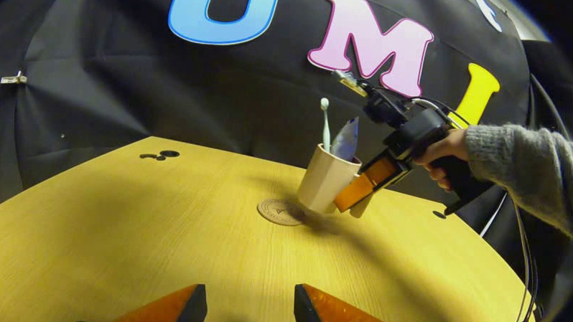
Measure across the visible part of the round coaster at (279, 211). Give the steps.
True size ≈ 9.0 cm
Edges: (257, 206), (304, 217)
Size in the image = √((304 - 257)² + (217 - 206)²) = 48 px
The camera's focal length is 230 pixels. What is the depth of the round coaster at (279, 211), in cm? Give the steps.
Depth = focal length · true size / size in the image = 230 · 9.0 / 48 = 43.1 cm
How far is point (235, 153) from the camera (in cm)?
68.6
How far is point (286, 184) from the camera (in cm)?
54.6
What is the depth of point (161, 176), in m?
0.453
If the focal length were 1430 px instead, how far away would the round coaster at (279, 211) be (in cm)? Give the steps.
Depth = focal length · true size / size in the image = 1430 · 9.0 / 48 = 268.1 cm
